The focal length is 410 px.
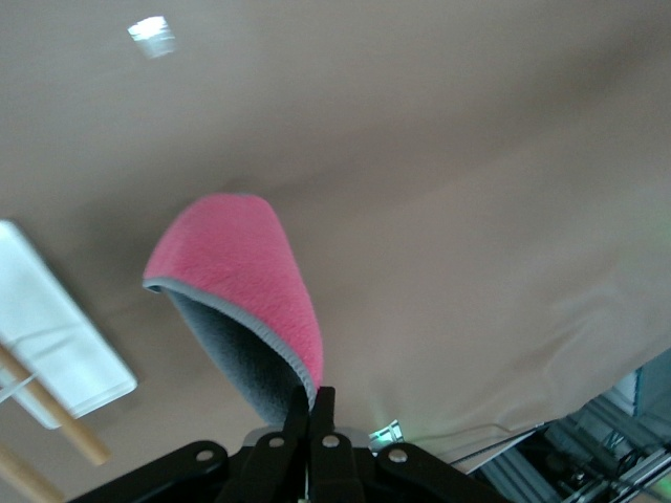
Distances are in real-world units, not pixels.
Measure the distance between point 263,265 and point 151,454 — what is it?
49.8cm

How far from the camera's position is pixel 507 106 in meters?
0.550

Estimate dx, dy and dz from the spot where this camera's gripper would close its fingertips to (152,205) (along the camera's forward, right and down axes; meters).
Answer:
(0.269, -0.189, -0.116)

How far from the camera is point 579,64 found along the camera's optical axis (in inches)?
22.34

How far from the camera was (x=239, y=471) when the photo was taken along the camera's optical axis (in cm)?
11.3

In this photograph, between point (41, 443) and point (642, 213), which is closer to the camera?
point (41, 443)

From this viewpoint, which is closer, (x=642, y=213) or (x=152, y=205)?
(x=152, y=205)

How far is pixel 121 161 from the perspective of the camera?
1.339 feet

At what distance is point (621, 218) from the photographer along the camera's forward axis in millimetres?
721

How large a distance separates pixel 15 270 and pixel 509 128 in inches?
24.28

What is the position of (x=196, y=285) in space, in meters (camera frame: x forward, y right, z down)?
(0.171, -0.060, 0.012)

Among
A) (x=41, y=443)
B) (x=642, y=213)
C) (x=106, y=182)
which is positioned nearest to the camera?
(x=106, y=182)

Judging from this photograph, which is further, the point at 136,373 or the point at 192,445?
the point at 136,373

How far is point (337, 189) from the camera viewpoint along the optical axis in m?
0.504

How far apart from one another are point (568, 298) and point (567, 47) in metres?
0.430

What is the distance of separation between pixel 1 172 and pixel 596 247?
85.6 cm

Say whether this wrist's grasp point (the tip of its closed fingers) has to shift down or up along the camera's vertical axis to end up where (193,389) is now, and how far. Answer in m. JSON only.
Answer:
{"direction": "down", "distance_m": 0.114}

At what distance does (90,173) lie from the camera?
0.402 meters

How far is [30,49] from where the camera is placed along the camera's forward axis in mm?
352

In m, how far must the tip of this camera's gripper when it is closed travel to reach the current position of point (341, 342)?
0.434

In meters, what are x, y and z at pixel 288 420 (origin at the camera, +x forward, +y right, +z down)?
(0.132, -0.016, 0.054)

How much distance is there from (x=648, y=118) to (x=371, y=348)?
0.583m

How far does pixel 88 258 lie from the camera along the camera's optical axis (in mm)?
429

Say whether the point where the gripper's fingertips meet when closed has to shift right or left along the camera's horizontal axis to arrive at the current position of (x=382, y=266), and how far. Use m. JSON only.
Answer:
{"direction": "right", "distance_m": 0.071}

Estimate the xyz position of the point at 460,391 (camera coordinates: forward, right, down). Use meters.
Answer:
(0.736, 0.222, 0.246)

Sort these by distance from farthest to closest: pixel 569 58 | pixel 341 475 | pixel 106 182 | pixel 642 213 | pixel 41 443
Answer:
pixel 642 213 > pixel 569 58 > pixel 41 443 > pixel 106 182 > pixel 341 475

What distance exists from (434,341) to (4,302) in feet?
1.856
